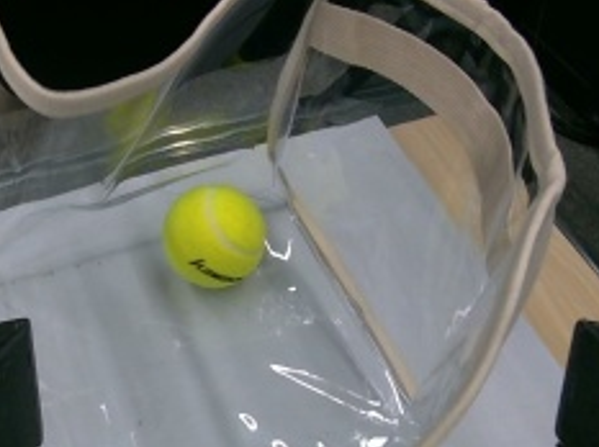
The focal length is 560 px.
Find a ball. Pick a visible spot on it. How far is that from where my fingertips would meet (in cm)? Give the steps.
Where the fingertips would meet: at (295, 337), depth ≈ 11.2 cm
Ball: at (214, 237), depth ≈ 35.4 cm
Forward = object depth − fingertip depth = 35.4 − 11.2 = 24.2 cm
Right of the fingertips ≈ -3.2 cm
Down from the fingertips ≈ -4.9 cm
Straight-line distance = √(forward² + right² + down²) = √(24.2² + (-3.2)² + (-4.9)²) = 24.9 cm
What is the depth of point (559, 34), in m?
1.364
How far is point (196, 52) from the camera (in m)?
0.233
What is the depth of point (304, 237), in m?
0.424
